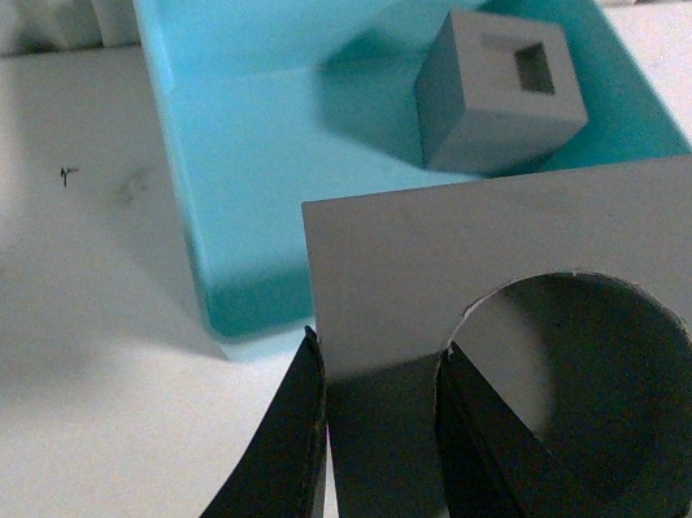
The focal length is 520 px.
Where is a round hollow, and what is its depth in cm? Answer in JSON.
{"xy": [595, 365], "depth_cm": 11.0}
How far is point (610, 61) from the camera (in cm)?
36.1
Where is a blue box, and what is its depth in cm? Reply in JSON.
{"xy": [286, 62], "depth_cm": 41.3}
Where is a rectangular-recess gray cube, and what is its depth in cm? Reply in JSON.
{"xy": [499, 96], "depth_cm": 34.3}
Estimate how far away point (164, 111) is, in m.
0.274
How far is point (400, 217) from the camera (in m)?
0.100
